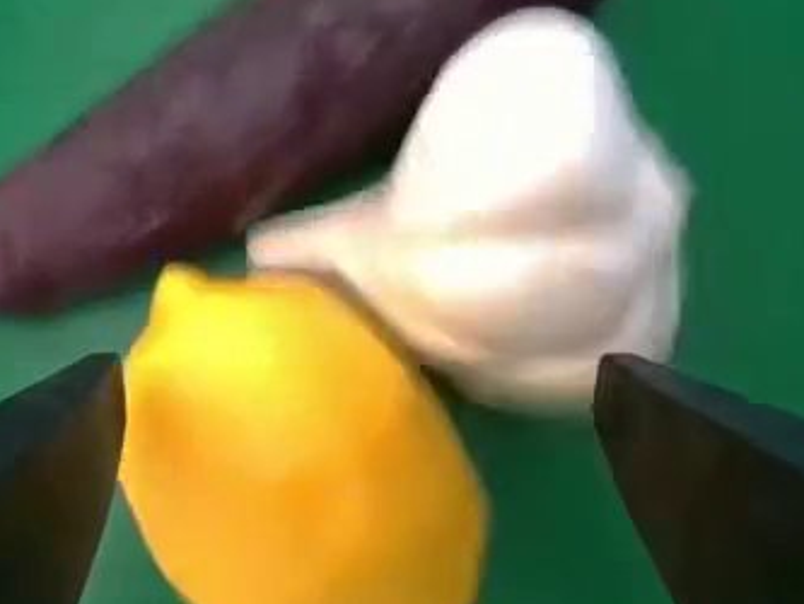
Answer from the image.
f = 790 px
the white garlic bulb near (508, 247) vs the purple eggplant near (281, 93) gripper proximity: the white garlic bulb
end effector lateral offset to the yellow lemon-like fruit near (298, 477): left by 0.4 inches
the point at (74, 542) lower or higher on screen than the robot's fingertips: lower
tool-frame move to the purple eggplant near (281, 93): left by 0.5 inches, up by 1.5 inches and forward by 1.7 inches
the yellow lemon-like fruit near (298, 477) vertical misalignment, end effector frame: down by 0.3 inches
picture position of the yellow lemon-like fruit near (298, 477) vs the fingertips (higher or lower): lower
